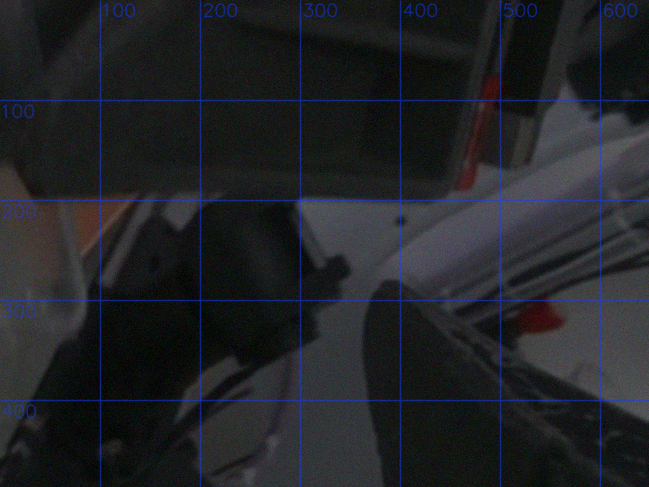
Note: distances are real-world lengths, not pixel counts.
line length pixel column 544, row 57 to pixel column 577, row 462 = 0.102 m
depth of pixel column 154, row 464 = 0.569 m
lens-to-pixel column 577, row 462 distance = 0.088 m
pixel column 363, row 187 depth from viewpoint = 0.160 m
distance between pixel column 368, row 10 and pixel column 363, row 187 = 0.027 m
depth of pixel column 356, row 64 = 0.158 m
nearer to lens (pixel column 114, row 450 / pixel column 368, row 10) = pixel column 368, row 10
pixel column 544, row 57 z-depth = 0.176 m
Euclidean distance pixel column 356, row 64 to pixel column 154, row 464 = 0.449 m
